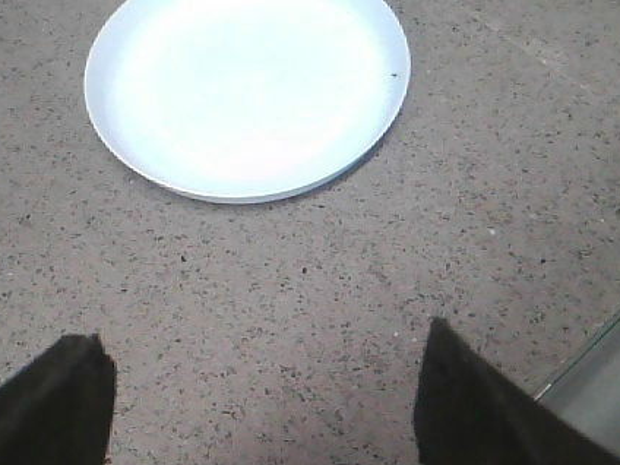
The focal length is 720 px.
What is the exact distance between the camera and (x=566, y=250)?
359mm

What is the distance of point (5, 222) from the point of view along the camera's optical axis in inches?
14.68

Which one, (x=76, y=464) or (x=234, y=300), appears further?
(x=234, y=300)

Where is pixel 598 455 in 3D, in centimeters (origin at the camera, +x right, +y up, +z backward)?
(3.3, -2.5, -8.4)

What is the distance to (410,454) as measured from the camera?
309mm

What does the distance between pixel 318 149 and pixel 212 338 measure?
0.389 feet

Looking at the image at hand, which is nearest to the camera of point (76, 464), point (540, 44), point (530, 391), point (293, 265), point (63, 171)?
point (76, 464)

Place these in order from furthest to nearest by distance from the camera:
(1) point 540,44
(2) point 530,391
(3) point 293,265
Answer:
1. (1) point 540,44
2. (3) point 293,265
3. (2) point 530,391

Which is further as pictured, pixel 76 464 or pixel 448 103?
pixel 448 103

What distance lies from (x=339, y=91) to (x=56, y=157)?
0.164 m

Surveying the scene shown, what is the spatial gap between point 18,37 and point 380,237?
0.266 metres

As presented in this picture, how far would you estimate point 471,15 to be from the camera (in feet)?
1.454

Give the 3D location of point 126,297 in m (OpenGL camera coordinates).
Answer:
(-0.090, -0.032, -0.349)

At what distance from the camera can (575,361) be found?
0.331 metres

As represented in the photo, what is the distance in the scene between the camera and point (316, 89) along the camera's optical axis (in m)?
0.409

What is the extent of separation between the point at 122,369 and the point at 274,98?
173mm

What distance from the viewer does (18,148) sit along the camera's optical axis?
398mm

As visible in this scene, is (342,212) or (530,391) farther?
(342,212)

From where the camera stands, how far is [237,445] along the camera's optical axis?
1.024 feet

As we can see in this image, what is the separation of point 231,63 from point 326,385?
202mm

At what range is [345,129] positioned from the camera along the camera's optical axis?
393mm

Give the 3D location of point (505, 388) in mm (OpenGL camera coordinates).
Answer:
(26, -21, -99)

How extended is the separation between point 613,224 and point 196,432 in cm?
22.5
